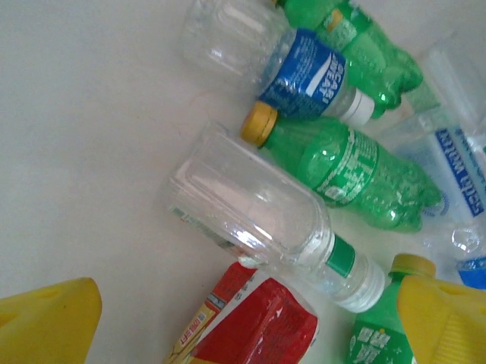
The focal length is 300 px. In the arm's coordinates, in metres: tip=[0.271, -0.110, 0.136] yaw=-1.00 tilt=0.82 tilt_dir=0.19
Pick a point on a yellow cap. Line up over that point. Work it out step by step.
Yellow cap: at (259, 123)
Spot straight below the gripper: (182, 283)
Error right in the image ≈ 0.039 m
Error up in the image ≈ 0.105 m
Image right, in the arm's axes = (cos(yaw), sin(yaw)) = (cos(-1.00), sin(-1.00)) = (0.540, -0.841)
Image up, in the arm's axes = (-sin(yaw), cos(yaw)) = (0.841, 0.540)
Move = error right × image right + error up × image up = 0.039 × (0.540, -0.841) + 0.105 × (0.841, 0.540) = (0.109, 0.024) m
Target = tip + move = (0.271, -0.110) + (0.109, 0.024) = (0.380, -0.086) m
Distance to move = √(0.109² + 0.024²) = 0.112 m
Lined up before moving (within 0.02 m)? 0.112 ≥ 0.02, so no
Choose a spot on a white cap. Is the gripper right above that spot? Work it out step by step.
White cap: at (358, 114)
Spot straight below the gripper: (182, 283)
Error right in the image ≈ 0.127 m
Error up in the image ≈ 0.130 m
Image right, in the arm's axes = (cos(yaw), sin(yaw)) = (cos(-1.00), sin(-1.00)) = (0.540, -0.841)
Image up, in the arm's axes = (-sin(yaw), cos(yaw)) = (0.841, 0.540)
Move = error right × image right + error up × image up = 0.127 × (0.540, -0.841) + 0.130 × (0.841, 0.540) = (0.178, -0.037) m
Target = tip + move = (0.271, -0.110) + (0.178, -0.037) = (0.449, -0.147) m
Distance to move = √(0.178² + (-0.037)²) = 0.182 m
Lined up (within 0.02 m)? 0.182 ≥ 0.02, so no
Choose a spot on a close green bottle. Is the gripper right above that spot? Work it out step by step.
Close green bottle: at (387, 72)
Spot straight below the gripper: (182, 283)
Error right in the image ≈ 0.152 m
Error up in the image ≈ 0.167 m
Image right, in the arm's axes = (cos(yaw), sin(yaw)) = (cos(-1.00), sin(-1.00)) = (0.540, -0.841)
Image up, in the arm's axes = (-sin(yaw), cos(yaw)) = (0.841, 0.540)
Move = error right × image right + error up × image up = 0.152 × (0.540, -0.841) + 0.167 × (0.841, 0.540) = (0.223, -0.038) m
Target = tip + move = (0.271, -0.110) + (0.223, -0.038) = (0.494, -0.148) m
Distance to move = √(0.223² + (-0.038)²) = 0.226 m
Lined up (within 0.02 m)? 0.226 ≥ 0.02, so no
